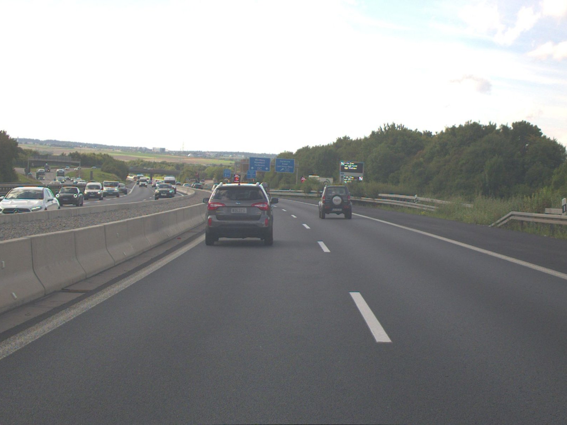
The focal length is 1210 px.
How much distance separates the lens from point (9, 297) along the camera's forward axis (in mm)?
15081

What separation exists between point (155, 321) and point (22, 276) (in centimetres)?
307

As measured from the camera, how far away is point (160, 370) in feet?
34.0

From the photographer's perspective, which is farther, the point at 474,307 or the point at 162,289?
the point at 162,289

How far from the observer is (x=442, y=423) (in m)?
7.94

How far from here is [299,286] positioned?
19295 millimetres

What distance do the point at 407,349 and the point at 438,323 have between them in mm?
2223

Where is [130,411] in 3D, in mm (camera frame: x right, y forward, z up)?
(-1052, 8375, -1361)

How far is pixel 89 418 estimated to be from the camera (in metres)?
8.10

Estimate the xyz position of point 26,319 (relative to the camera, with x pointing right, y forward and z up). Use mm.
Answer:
(-3059, 14507, -1269)

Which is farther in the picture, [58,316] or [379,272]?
[379,272]

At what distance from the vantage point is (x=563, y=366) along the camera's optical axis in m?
10.6

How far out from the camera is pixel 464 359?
11062 millimetres

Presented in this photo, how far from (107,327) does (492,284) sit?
796 cm

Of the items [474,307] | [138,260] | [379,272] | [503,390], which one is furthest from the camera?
[138,260]

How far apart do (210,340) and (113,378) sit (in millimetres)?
2601

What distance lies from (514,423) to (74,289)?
1173 cm

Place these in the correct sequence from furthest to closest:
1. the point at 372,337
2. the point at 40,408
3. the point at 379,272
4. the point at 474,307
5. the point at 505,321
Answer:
the point at 379,272 → the point at 474,307 → the point at 505,321 → the point at 372,337 → the point at 40,408

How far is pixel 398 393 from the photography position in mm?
9247

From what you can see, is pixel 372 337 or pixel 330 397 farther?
pixel 372 337

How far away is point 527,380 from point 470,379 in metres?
0.48

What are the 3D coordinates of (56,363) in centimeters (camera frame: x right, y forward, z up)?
(-199, 1067, -132)

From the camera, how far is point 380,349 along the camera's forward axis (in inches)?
461
